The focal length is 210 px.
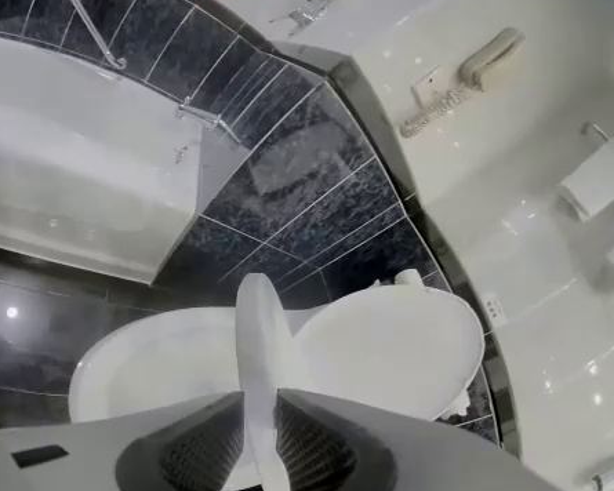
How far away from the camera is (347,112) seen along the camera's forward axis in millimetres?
408

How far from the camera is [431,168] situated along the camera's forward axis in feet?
1.982

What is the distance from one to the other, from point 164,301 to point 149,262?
6.92 inches

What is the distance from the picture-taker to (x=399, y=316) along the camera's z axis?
47.5 cm

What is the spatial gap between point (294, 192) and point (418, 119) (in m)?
0.332

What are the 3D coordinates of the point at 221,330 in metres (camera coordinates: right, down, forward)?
(-0.181, 0.182, 0.395)

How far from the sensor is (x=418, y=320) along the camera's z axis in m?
0.455

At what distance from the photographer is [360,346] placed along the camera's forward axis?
479 mm

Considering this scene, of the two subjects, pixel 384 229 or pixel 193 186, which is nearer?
pixel 193 186

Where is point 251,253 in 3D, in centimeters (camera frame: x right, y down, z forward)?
(-18.6, 2.4, 68.8)

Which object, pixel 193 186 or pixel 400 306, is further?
pixel 193 186

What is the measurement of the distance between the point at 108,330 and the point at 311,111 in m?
0.823

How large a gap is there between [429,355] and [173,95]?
54.29 inches

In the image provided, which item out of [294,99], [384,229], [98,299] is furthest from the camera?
[384,229]

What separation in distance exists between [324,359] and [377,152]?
534 millimetres

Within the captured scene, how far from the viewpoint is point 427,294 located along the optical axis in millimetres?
466

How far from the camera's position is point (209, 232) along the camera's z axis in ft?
1.811

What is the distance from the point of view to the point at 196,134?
786 millimetres

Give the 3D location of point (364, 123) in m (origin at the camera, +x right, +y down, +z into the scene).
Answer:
(0.132, -0.265, 0.438)

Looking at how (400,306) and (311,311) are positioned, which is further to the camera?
(311,311)

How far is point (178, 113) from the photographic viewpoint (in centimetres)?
64.1

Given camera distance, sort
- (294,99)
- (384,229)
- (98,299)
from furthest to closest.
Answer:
(384,229)
(98,299)
(294,99)

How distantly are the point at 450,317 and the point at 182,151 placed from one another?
0.995 m
